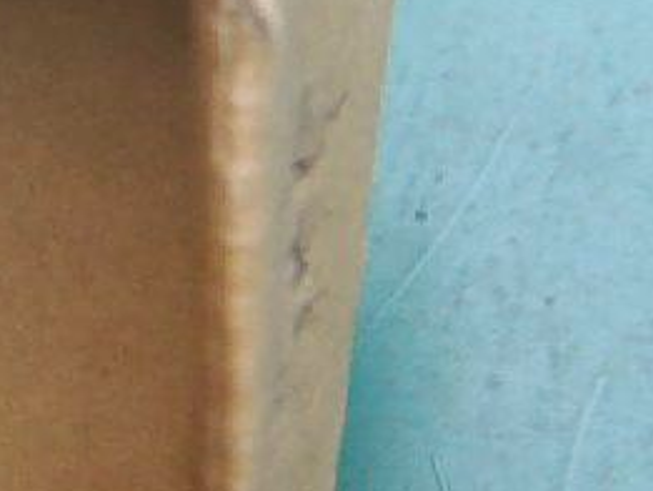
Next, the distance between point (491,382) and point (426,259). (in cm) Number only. 2.9
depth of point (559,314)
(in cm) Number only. 24.9
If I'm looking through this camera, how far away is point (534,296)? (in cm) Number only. 25.1
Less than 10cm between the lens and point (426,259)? No.
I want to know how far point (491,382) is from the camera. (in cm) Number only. 24.5
